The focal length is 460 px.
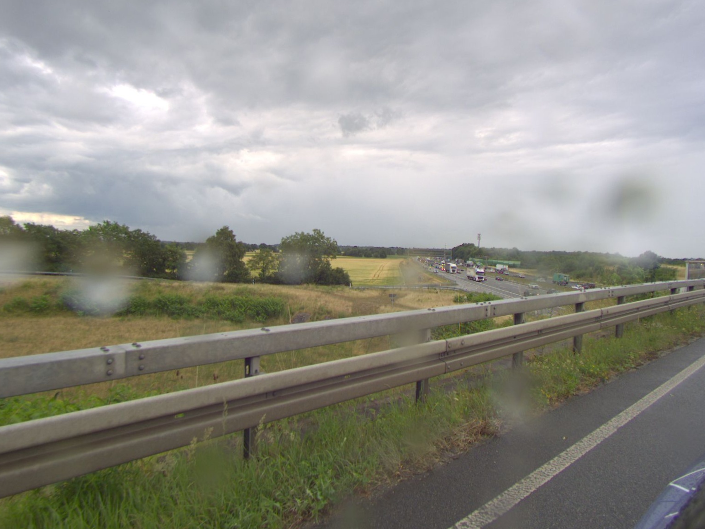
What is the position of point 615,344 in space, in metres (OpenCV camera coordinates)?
(3.99, 1.17, 7.41)

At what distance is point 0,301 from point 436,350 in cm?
7012

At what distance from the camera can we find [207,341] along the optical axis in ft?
193

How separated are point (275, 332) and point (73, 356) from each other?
2714 centimetres

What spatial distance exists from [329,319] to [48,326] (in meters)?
41.7

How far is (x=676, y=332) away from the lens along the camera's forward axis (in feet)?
30.3

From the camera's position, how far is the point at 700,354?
736 centimetres

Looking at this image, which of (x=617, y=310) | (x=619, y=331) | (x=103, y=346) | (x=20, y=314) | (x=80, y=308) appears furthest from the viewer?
(x=80, y=308)

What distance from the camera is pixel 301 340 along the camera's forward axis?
62.8 m

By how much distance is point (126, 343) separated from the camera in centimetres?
5549

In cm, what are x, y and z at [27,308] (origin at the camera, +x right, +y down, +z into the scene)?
(-5345, 705, 7169)

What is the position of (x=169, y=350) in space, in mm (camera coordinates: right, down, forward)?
(-21670, 9757, 52757)

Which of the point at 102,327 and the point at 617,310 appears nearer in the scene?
the point at 617,310

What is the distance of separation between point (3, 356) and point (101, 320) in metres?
24.4

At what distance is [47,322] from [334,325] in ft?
143

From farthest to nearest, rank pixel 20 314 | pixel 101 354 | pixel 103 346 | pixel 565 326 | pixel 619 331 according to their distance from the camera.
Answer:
1. pixel 20 314
2. pixel 103 346
3. pixel 101 354
4. pixel 619 331
5. pixel 565 326

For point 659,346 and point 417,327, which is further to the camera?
point 417,327

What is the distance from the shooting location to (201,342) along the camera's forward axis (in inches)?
2321

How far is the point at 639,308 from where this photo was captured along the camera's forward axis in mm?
8472

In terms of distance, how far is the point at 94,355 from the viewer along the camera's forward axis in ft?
162

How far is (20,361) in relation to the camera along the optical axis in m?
44.7

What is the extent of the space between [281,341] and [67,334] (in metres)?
28.5
